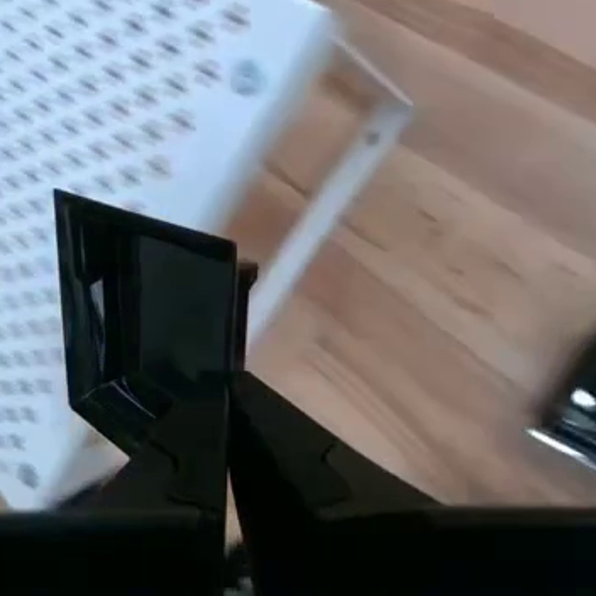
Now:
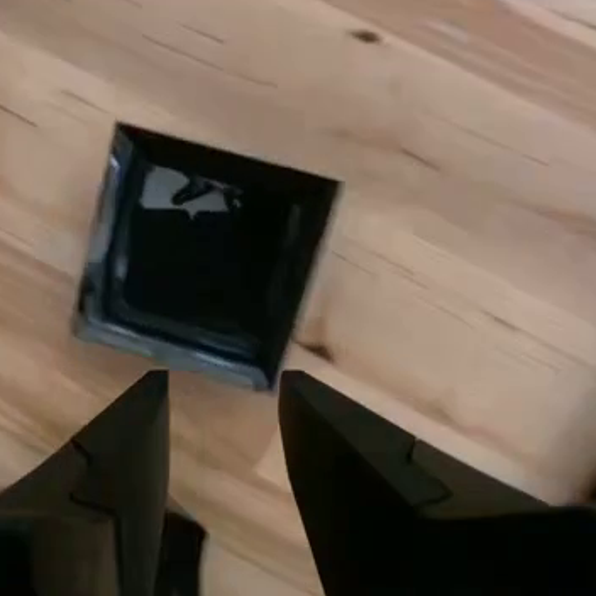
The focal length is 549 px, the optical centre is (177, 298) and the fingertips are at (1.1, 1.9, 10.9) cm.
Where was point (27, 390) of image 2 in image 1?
[456, 453]
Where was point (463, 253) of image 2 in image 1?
out of view
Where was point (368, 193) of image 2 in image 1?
out of view
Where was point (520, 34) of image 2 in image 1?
out of view
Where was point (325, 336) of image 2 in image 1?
out of view
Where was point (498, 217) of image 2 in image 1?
out of view
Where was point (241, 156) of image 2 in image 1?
out of view
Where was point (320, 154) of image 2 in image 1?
out of view
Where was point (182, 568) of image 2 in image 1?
out of view
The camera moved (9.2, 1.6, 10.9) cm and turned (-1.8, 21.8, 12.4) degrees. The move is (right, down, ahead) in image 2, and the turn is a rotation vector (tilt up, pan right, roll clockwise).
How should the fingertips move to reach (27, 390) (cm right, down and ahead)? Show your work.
In image 1: (456, 453)
Lens distortion: small
Without the rotation = (456, 453) rotated by (1.8, -21.8, -12.4) degrees = (248, 383)
Shift in x = 248 - 27 = 221 px
Pixels from centre = 248 - 177 = 71 px
Depth = (focal length · move right - pixels from centre · move ahead) / shift = (549 · 9.2 - 71 · 10.9) / 221 = (5050.8 - 773.9) / 221 = 4276.9 / 221 = 19.4 cm
Right of the camera = (x - centre x) · depth / focal length = (27 - 177) · 19.4 / 549 = -5.3 cm
Down from the camera = (y - centre y) · depth / focal length = (390 - 298) · 19.4 / 549 = 3.3 cm
From the fingertips = (right, down, depth) - fingertips = (-5.3, 3.3, 19.4) - (1.1, 1.9, 10.9) = (-6.4, 1.4, 8.5) cm
Between the fingers? no
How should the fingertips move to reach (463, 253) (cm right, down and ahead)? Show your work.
In image 1: out of view, so can't triangulate
Depth by eye ≈ 15.4 cm
Right of the camera = (x - centre x) · depth / focal length = (463 - 177) · 15.4 / 549 = 8.0 cm
Down from the camera = (y - centre y) · depth / focal length = (253 - 298) · 15.4 / 549 = -1.3 cm
From the fingertips = (right, down, depth) - fingertips = (8.0, -1.3, 15.4) - (1.1, 1.9, 10.9) = (6.9, -3.2, 4.5) cm
Between the fingers? no
